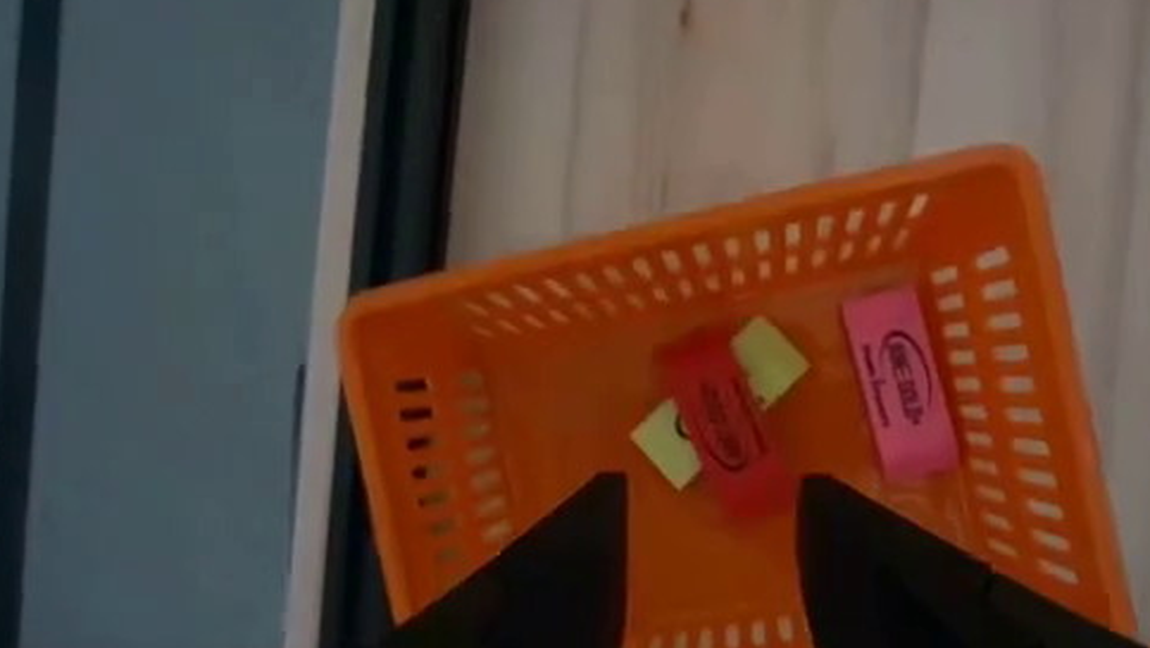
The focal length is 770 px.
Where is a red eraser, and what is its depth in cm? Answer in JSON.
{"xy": [751, 480], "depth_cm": 20.0}
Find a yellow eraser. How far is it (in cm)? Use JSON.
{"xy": [772, 360], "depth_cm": 20.3}
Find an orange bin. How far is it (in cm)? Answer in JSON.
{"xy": [496, 351], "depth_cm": 21.5}
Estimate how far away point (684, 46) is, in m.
0.213
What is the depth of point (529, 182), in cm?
22.0
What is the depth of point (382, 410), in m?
0.172
